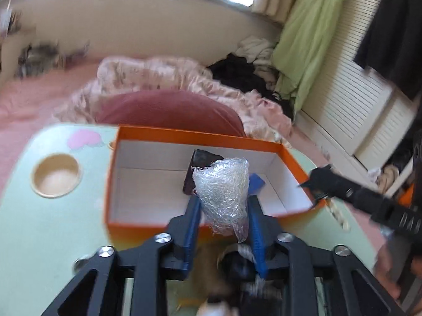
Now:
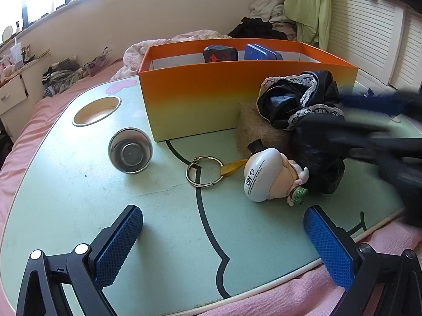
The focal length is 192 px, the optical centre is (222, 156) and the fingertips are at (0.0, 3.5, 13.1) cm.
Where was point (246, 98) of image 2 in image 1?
[210, 246]
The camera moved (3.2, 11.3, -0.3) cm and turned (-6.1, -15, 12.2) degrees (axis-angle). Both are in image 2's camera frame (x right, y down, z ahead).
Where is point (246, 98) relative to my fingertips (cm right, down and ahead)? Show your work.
Match in image 1: (210, 246)
Lens distortion: too large to triangulate
Estimated depth: about 16.8 cm
Right of the camera: about 2.2 cm
Down from the camera: about -5.3 cm
From the fingertips = (right, down, depth) - fingertips = (2.2, -5.3, 16.8) - (0.0, 3.5, 13.1) = (2.2, -8.8, 3.7) cm
Between the fingers? no
